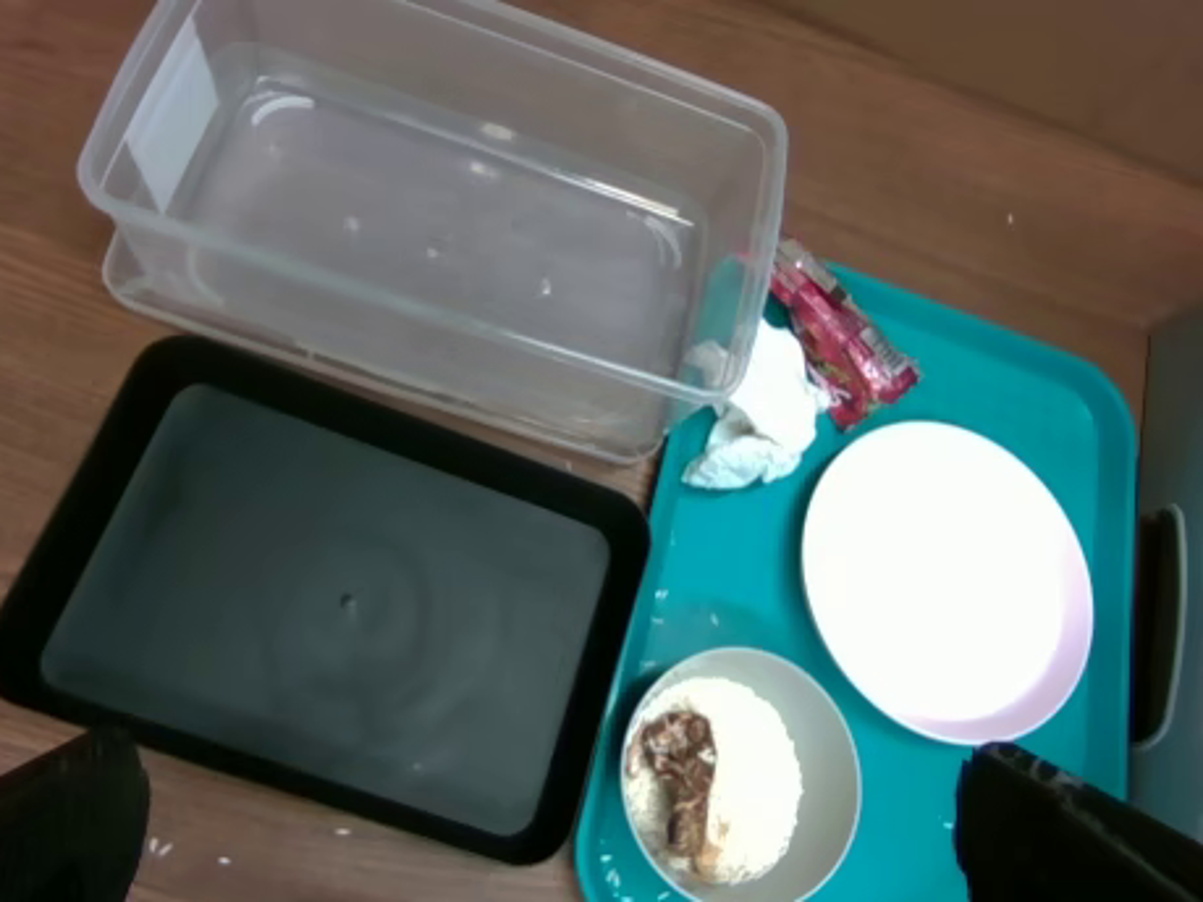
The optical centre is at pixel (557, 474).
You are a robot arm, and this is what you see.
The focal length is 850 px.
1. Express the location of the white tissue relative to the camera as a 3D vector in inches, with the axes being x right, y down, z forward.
[4.9, -1.5, 18.9]
